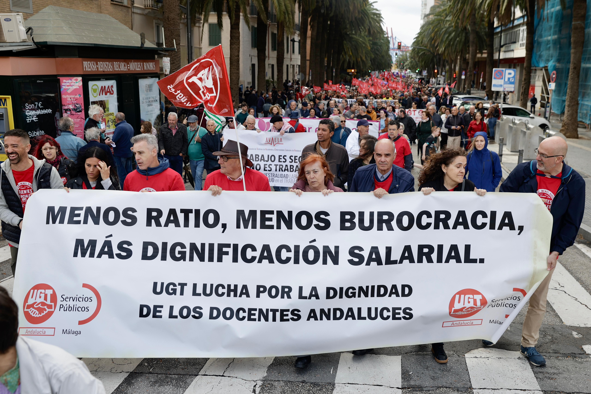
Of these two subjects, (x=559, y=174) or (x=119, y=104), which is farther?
(x=119, y=104)

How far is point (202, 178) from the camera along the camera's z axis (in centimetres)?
1190

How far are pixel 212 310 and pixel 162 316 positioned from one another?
1.29 feet

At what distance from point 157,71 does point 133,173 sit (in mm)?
13258

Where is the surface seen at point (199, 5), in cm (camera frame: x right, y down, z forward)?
(-428, -851, 2469)

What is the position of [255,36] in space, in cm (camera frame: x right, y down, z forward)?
(-374, -1483, 5122)

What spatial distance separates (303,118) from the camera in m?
13.3

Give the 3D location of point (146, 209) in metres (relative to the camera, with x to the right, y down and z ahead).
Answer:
(-1.22, 0.11, 4.55)

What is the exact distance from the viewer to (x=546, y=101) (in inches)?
1220

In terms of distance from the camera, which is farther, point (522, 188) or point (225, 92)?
point (225, 92)

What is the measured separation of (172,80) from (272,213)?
7.85ft

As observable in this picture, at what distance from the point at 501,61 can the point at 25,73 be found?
228 feet

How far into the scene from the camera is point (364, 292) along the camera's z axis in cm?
442

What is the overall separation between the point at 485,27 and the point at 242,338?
62.3 meters

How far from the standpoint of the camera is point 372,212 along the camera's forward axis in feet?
14.9

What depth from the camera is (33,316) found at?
4273 mm

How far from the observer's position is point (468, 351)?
4.85m

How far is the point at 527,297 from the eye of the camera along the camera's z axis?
4438 mm

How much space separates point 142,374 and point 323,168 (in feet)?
7.44

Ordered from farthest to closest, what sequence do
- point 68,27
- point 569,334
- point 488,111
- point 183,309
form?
point 488,111 > point 68,27 > point 569,334 > point 183,309

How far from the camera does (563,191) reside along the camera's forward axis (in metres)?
4.59

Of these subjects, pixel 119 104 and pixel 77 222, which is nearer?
pixel 77 222

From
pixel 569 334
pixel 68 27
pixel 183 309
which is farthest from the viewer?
pixel 68 27
